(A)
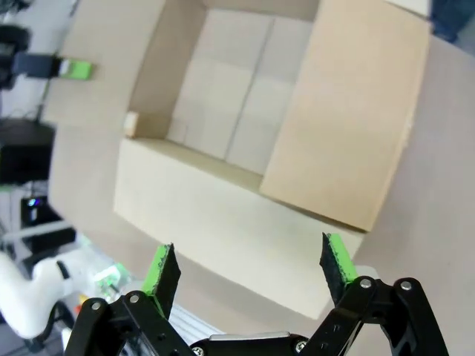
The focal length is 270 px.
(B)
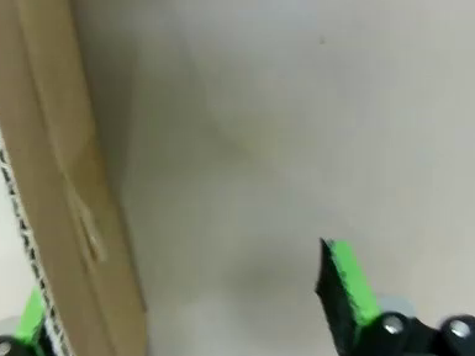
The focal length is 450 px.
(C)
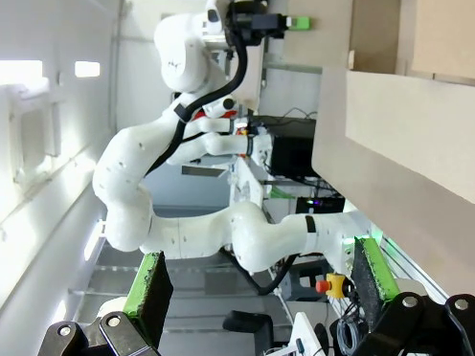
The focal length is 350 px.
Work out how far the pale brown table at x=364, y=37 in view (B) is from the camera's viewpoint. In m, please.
Around 0.284 meters
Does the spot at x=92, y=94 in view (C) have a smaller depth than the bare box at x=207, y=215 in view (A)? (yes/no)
No
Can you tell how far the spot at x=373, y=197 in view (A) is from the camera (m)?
Around 0.247 meters
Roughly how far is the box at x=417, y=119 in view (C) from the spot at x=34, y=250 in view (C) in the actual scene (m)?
Around 3.103 meters
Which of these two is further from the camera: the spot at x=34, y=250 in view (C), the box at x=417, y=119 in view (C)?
The spot at x=34, y=250 in view (C)
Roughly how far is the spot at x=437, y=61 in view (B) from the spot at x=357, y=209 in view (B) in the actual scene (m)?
Around 0.122 meters
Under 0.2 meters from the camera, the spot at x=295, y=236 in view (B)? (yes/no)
No
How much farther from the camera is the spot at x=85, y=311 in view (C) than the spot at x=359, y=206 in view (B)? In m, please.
3.093 meters
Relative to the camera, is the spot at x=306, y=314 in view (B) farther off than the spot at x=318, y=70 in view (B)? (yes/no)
Yes
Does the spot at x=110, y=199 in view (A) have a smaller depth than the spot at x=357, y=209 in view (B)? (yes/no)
No
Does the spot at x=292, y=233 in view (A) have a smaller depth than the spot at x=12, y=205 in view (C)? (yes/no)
Yes
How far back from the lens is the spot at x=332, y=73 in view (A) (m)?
Around 0.239 meters
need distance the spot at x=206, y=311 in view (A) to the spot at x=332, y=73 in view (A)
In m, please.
Around 0.439 meters
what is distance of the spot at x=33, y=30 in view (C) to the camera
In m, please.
Around 2.391 meters
